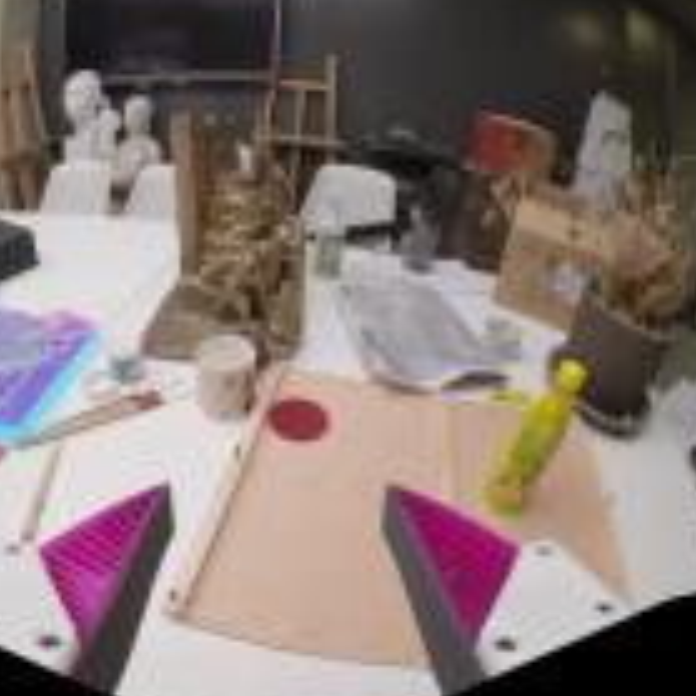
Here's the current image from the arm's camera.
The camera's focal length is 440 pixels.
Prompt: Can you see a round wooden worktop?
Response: No

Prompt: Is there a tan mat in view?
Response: Yes

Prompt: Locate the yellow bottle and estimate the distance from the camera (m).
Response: (533, 438), 0.48 metres

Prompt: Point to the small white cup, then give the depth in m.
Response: (227, 373), 0.57 metres

